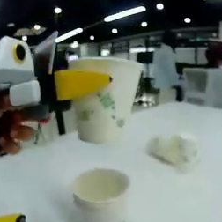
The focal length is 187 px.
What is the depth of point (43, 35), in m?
5.064
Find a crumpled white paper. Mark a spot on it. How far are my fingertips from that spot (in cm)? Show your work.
Where the fingertips would meet: pixel (146, 213), depth ~ 12.8 cm
Crumpled white paper: pixel (174, 148), depth ~ 43.2 cm
Forward = object depth - fingertip depth = 43.2 - 12.8 = 30.4 cm
Right of the fingertips ~ 8.9 cm
Down from the fingertips ~ -2.8 cm
Distance = sqrt(forward**2 + right**2 + down**2) = sqrt(30.4**2 + 8.9**2 + (-2.8)**2) = 31.8 cm
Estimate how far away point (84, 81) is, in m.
0.151
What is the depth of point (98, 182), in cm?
24.5
